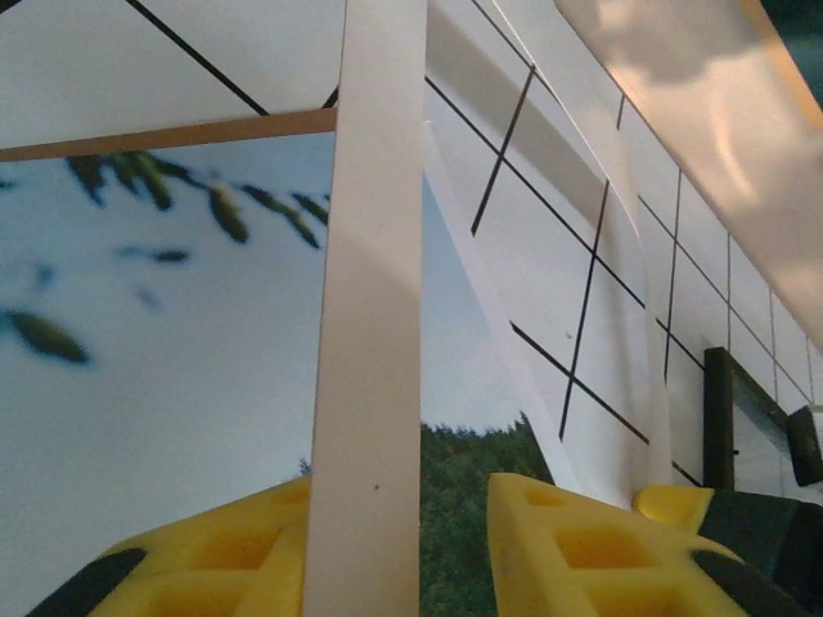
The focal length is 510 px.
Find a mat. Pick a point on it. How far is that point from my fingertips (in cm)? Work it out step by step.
Where the fingertips would meet: at (416, 496), depth ≈ 9.4 cm
Mat: at (373, 257), depth ≈ 7.4 cm
Ahead = object depth - fingertip depth = 7.4 - 9.4 = -2.0 cm
Right of the fingertips ≈ -0.7 cm
Down from the fingertips ≈ -4.2 cm
Distance = sqrt(ahead^2 + right^2 + down^2) = sqrt((-2.0)^2 + (-0.7)^2 + (-4.2)^2) = 4.7 cm
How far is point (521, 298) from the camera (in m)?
0.29
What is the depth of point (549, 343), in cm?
29.5
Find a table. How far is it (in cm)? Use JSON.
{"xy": [540, 257], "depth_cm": 31.2}
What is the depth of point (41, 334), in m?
0.15
